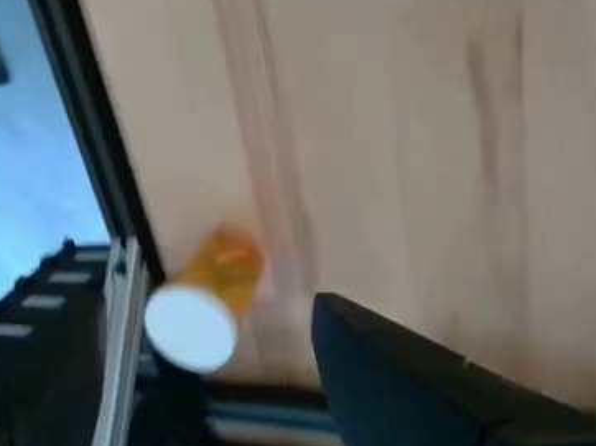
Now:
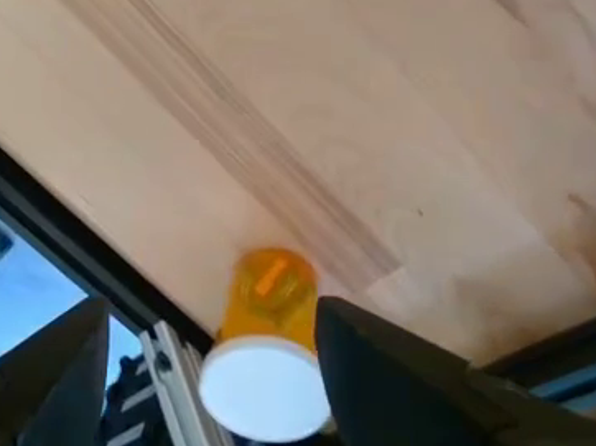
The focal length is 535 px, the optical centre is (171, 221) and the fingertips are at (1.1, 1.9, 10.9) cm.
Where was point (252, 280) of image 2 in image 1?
[217, 250]
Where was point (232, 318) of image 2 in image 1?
[191, 269]
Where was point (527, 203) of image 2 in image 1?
[422, 295]
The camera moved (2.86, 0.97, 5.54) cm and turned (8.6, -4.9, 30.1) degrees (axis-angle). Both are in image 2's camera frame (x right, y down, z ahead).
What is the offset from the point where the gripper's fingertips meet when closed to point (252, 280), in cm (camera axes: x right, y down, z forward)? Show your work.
Same point in image 1: (217, 250)
Lens distortion: small
Corrected for the turn = (217, 250) rotated by (-8.6, 4.9, -30.1) degrees = (292, 289)
Parallax in x = 292 - 252 = 40 px
Pixels from centre = 292 - 171 = 121 px
Depth = (focal length · move right - pixels from centre · move ahead) / parallax = (535 · 2.86 - 121 · 5.54) / 40 = (1530.1 - 670.34) / 40 = 859.76 / 40 = 21.5 cm
Right of the camera = (x - centre x) · depth / focal length = (252 - 171) · 21.5 / 535 = 3.3 cm
Down from the camera = (y - centre y) · depth / focal length = (280 - 221) · 21.5 / 535 = 2.4 cm
From the fingertips = (right, down, depth) - fingertips = (3.3, 2.4, 21.5) - (1.1, 1.9, 10.9) = (2.2, 0.5, 10.6) cm
If I closed now, would that point be between the fingertips? no
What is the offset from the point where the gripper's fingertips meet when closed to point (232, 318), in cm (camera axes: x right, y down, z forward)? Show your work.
Same point in image 1: (191, 269)
Lens distortion: small
Corrected for the turn = (191, 269) rotated by (-8.6, 4.9, -30.1) degrees = (279, 320)
Parallax in x = 279 - 232 = 47 px
Pixels from centre = 279 - 171 = 108 px
Depth = (focal length · move right - pixels from centre · move ahead) / parallax = (535 · 2.86 - 108 · 5.54) / 47 = (1530.1 - 598.32) / 47 = 931.78 / 47 = 19.8 cm
Right of the camera = (x - centre x) · depth / focal length = (232 - 171) · 19.8 / 535 = 2.3 cm
Down from the camera = (y - centre y) · depth / focal length = (318 - 221) · 19.8 / 535 = 3.6 cm
From the fingertips = (right, down, depth) - fingertips = (2.3, 3.6, 19.8) - (1.1, 1.9, 10.9) = (1.2, 1.7, 8.9) cm
If I closed now, would that point be between the fingertips? no
